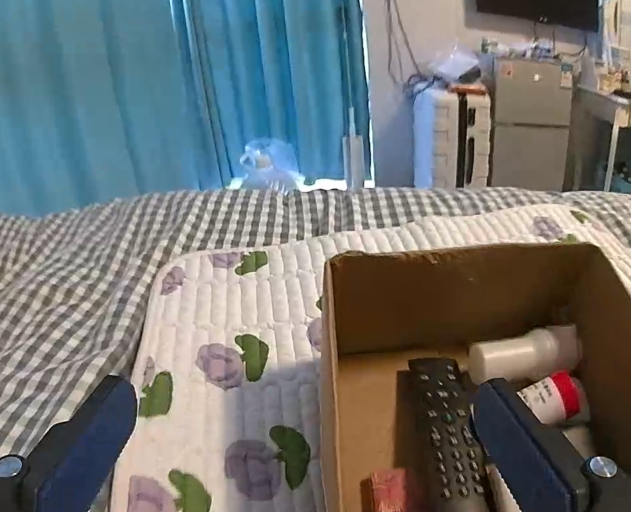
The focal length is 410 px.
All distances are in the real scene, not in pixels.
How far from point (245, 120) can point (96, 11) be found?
1.092 meters

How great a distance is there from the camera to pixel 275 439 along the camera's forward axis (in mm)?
273

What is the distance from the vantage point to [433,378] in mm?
288

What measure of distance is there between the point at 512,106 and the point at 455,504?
1742 mm

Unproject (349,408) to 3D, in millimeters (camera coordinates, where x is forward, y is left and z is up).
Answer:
(292, -26, -114)

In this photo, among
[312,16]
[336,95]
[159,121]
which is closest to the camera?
[159,121]

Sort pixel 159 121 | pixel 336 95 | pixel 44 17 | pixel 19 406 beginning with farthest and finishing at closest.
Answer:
pixel 336 95 → pixel 159 121 → pixel 44 17 → pixel 19 406

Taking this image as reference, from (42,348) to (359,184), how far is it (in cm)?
201.3

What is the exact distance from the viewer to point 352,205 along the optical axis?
0.511m

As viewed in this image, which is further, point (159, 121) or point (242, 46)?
point (242, 46)

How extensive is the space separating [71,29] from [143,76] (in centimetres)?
49.8

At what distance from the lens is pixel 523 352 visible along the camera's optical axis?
279 millimetres

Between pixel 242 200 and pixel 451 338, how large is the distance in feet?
1.091

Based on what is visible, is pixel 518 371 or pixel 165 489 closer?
pixel 165 489

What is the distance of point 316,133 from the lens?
2133 mm

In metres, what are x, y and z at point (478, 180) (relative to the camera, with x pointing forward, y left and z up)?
(1.710, -0.727, 0.339)

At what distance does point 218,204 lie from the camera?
52.9cm

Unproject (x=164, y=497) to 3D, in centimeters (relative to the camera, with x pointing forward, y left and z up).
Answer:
(21.0, 9.3, -15.0)

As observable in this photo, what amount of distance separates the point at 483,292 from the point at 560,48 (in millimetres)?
2119

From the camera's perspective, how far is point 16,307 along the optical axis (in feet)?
1.097

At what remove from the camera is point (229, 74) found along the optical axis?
1977 mm

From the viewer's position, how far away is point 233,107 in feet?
6.780

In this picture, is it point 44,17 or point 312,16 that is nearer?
point 44,17
